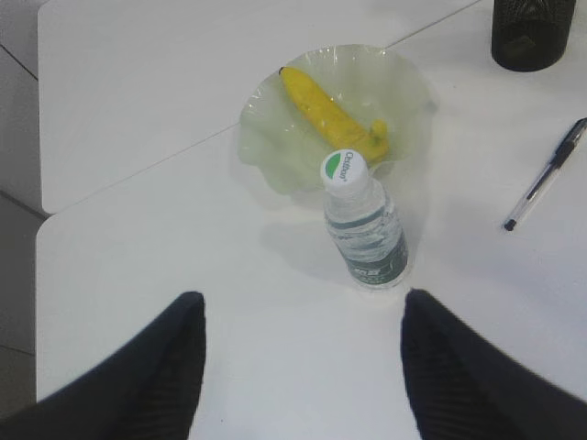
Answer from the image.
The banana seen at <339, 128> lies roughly 40.6 centimetres from the fingertips.
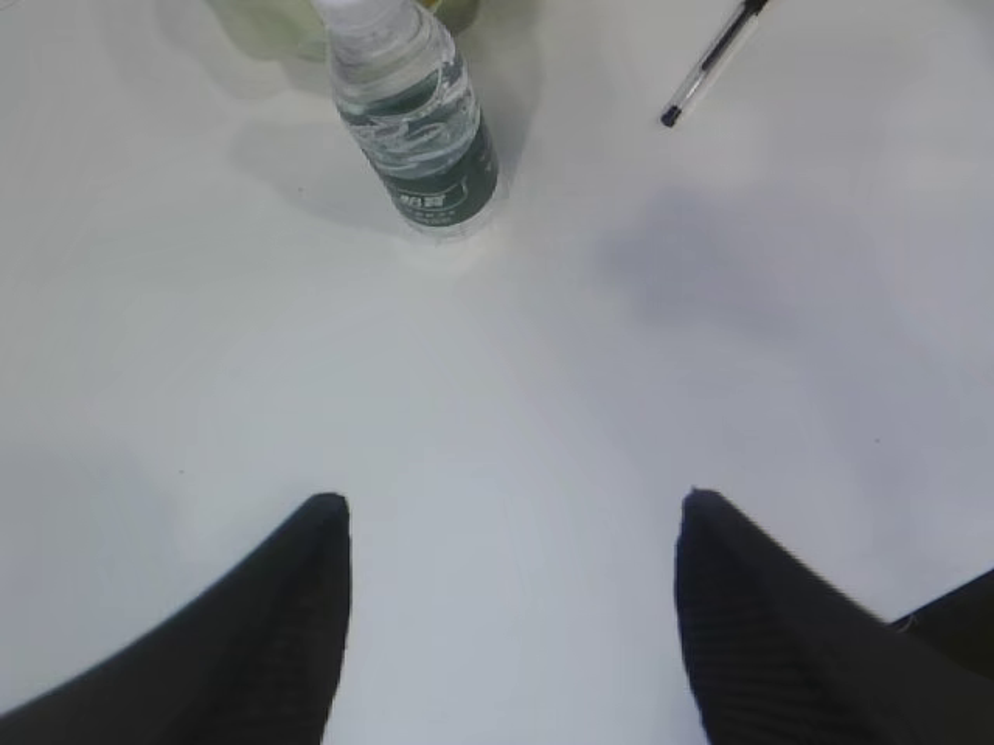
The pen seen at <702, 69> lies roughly 37.8 centimetres from the fingertips.
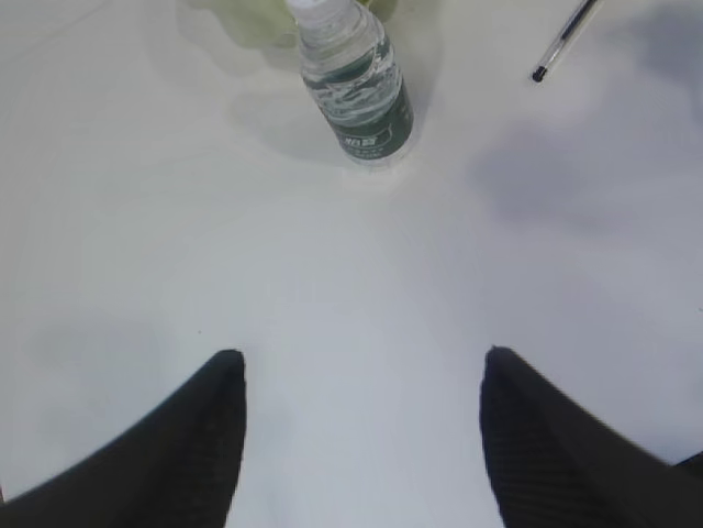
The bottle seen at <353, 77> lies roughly 22.8 centimetres from the fingertips.
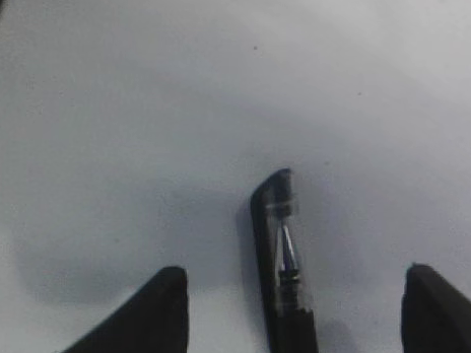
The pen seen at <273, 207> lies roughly 2.6 centimetres from the fingertips.
